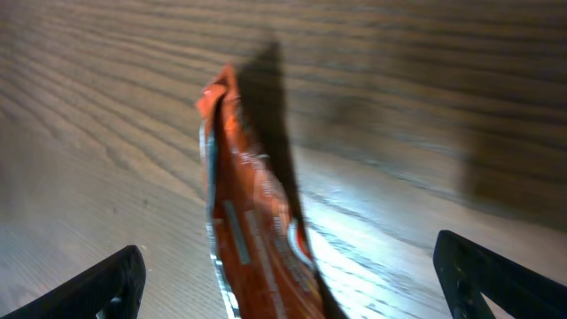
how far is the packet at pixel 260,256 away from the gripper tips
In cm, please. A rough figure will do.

About 5 centimeters from the packet at pixel 260,256.

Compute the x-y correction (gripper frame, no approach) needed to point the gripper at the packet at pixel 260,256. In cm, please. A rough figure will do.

Move the gripper 1 centimeter left and 3 centimeters down.

